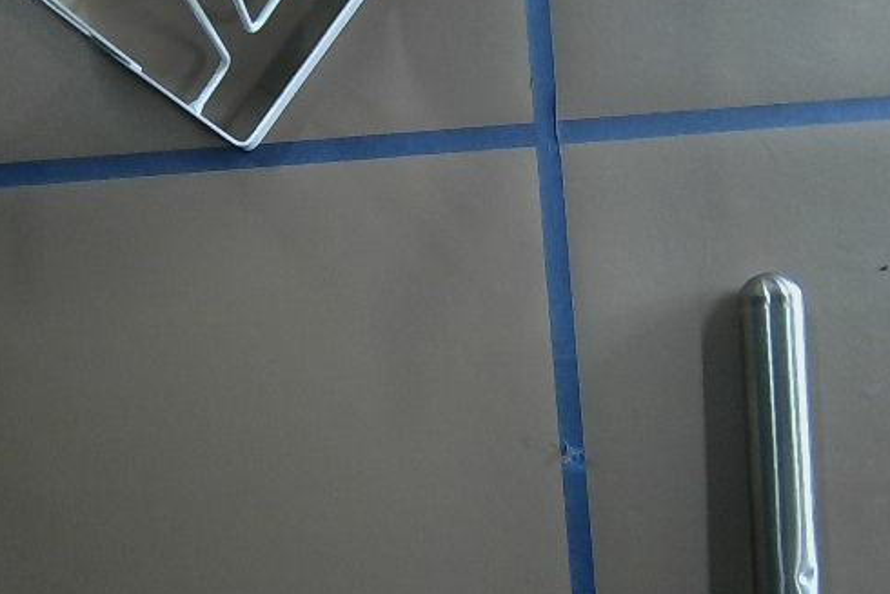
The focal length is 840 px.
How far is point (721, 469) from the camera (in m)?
0.349
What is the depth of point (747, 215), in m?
0.350
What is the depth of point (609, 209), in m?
0.349
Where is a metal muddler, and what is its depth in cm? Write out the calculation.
Position in the image: (772, 347)
Edge pixels: (753, 490), (813, 487)
Apparent span = √((813 − 753)² + (490 − 487)²) = 60 px
True span ≈ 2.3 cm
Distance from the camera = focal length × true span ÷ apparent span = 840 × 2.3 ÷ 60 = 32.2 cm
